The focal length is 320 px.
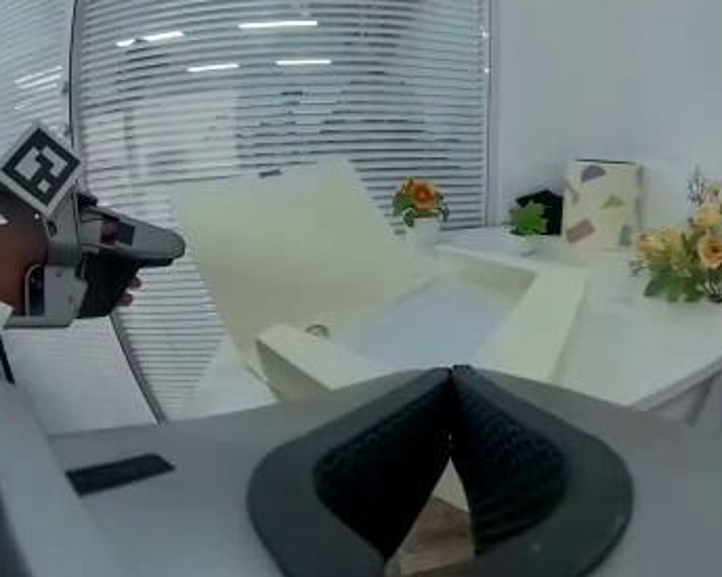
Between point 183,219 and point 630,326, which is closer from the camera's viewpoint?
point 630,326

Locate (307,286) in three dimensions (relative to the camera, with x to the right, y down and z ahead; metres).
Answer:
(-0.071, -0.002, 0.440)

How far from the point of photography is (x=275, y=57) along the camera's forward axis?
630 mm

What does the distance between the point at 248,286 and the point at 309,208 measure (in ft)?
0.50

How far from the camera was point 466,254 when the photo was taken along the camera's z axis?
0.46 metres

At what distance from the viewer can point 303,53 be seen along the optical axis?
627 mm

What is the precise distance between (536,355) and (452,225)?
62.3 cm

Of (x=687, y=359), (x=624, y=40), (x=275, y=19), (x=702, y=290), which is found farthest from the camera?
(x=275, y=19)

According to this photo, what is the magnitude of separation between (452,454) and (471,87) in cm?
82.0

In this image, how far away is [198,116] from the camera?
685 mm

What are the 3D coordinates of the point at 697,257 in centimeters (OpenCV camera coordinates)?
(44.6, -1.4, 27.7)

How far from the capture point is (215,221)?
1.371ft

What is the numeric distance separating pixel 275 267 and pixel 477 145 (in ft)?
1.97

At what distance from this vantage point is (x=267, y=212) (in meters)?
0.46

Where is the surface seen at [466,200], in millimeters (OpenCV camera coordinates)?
(274, -228, 778)

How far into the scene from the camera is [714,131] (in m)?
0.28

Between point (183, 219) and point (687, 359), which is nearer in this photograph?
point (687, 359)

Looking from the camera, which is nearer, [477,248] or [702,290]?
[702,290]

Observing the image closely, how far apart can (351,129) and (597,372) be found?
27.44 inches

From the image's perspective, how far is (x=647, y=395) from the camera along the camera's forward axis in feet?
0.74

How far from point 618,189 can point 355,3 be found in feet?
2.44

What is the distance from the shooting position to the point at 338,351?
0.28 m

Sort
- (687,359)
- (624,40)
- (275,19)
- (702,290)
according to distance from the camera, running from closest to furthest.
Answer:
(687,359), (702,290), (624,40), (275,19)
